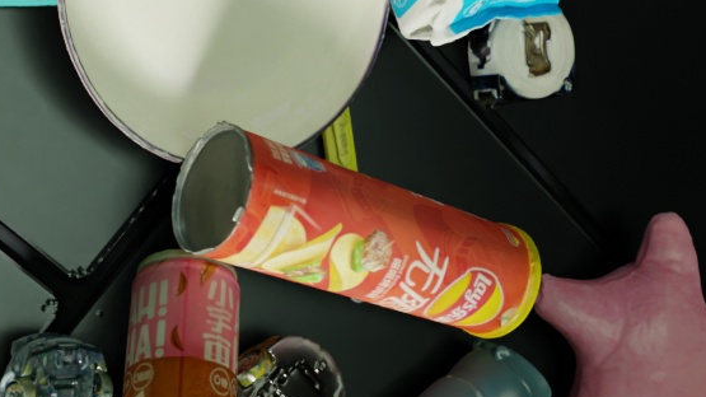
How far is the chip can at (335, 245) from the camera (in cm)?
64.9
